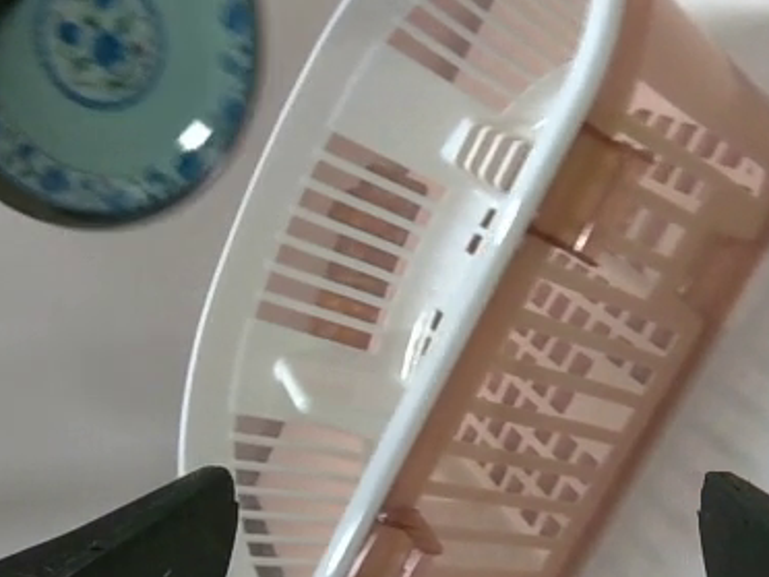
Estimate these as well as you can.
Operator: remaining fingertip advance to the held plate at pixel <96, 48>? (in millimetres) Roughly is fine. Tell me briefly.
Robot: 224 millimetres from the fingertips.
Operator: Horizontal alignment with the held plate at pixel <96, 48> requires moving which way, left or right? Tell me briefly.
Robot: From what I can see, left.
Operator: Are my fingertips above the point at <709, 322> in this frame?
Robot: No.
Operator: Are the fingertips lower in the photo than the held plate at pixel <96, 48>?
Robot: Yes.
